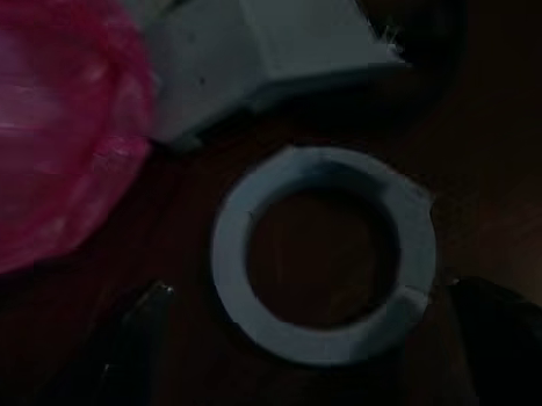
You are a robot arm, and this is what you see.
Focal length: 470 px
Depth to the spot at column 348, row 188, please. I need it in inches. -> 5.5 in
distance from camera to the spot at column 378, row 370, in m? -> 0.119 m
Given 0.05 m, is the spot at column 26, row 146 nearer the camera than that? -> no
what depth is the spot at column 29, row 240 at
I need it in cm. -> 11.6 cm
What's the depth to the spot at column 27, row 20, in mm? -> 111 mm
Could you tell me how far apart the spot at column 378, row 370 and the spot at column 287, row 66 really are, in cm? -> 8.8 cm
